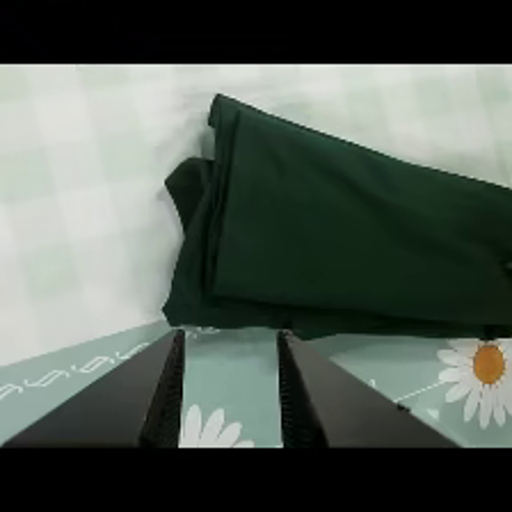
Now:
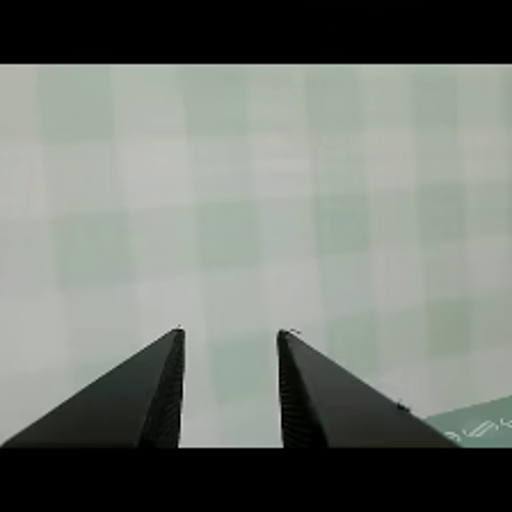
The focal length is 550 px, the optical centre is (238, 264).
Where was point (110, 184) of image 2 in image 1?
[29, 128]
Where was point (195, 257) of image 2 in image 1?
[100, 173]
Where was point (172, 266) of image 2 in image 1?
[83, 181]
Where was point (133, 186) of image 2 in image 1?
[46, 127]
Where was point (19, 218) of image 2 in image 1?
out of view
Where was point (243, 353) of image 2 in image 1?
[148, 239]
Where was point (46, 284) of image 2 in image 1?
out of view
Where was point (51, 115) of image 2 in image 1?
out of view
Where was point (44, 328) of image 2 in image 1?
out of view
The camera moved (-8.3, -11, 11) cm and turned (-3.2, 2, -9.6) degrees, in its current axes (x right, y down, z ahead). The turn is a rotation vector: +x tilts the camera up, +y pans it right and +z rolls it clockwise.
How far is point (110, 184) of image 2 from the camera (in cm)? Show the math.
Same point in image 1: (29, 128)
Lens distortion: small
Corrected for the turn = (29, 128) rotated by (3.2, -2, 9.6) degrees = (32, 57)
Disparity in y = 57 - 184 = -127 px
Pixels from centre = 57 - 264 = -207 px
Depth = (focal length · move down - pixels from centre · move ahead) / disparity = (550 · (-11) - (-207) · 11) / (-127) = (-6050 - (-2277)) / (-127) = -3773 / (-127) = 29.7 cm
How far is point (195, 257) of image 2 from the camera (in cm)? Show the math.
Same point in image 1: (100, 173)
Lens distortion: small
Corrected for the turn = (100, 173) rotated by (3.2, -2, 9.6) degrees = (98, 116)
Disparity in y = 116 - 257 = -141 px
Pixels from centre = 116 - 264 = -148 px
Depth = (focal length · move down - pixels from centre · move ahead) / disparity = (550 · (-11) - (-148) · 11) / (-141) = (-6050 - (-1628)) / (-141) = -4422 / (-141) = 31.4 cm
